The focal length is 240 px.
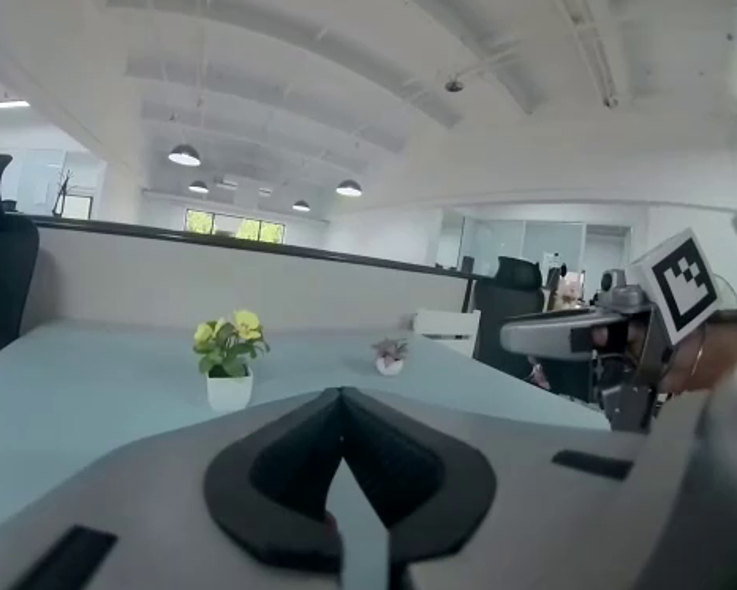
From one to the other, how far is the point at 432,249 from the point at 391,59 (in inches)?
128.19

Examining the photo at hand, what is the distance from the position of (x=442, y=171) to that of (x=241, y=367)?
14.934 feet

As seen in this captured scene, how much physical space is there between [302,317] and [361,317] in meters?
0.231

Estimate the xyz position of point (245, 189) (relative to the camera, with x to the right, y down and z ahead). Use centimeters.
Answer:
(-279.0, -241.3, 466.2)

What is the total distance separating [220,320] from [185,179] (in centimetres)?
603.3

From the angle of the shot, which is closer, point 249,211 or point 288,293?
point 288,293

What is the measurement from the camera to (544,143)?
2583mm

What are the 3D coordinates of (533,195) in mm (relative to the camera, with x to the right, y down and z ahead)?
(2329, -1304, 2839)

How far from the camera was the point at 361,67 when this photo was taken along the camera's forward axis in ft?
8.118

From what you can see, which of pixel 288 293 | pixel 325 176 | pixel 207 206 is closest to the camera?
pixel 288 293

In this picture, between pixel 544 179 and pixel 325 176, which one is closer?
pixel 544 179

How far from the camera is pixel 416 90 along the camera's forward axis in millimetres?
2935

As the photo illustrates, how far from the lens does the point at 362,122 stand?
3.795 m

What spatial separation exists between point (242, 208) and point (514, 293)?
5.427 meters

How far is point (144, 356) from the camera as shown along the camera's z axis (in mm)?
357

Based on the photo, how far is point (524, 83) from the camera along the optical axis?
2.201 m

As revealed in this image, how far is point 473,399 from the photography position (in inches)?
20.18

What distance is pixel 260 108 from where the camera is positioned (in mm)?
3205

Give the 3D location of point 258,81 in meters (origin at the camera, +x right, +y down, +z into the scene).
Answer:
(-1.675, -3.391, 2.642)

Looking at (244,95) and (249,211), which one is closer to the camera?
(244,95)

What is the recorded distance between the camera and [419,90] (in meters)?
2.903

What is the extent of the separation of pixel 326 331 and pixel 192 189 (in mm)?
5531

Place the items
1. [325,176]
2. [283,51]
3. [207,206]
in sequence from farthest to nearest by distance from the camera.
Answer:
[325,176], [207,206], [283,51]
